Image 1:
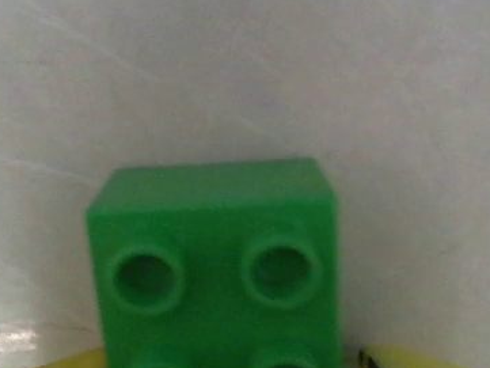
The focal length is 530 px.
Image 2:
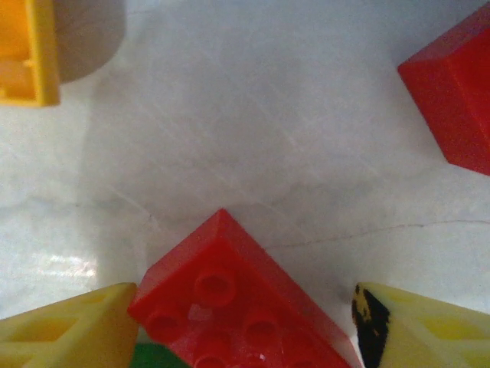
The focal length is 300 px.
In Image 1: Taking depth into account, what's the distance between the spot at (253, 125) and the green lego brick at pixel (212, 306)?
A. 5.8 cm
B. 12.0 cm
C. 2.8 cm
C
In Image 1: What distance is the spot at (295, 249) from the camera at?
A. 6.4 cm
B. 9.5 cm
A
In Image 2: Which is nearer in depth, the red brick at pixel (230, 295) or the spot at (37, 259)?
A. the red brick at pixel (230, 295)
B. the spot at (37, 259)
A
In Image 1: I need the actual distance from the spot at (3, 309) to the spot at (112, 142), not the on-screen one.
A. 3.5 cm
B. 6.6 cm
A
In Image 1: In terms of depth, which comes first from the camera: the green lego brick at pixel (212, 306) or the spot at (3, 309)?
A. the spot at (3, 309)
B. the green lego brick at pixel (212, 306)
B
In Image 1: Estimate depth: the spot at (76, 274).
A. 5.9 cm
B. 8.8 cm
B
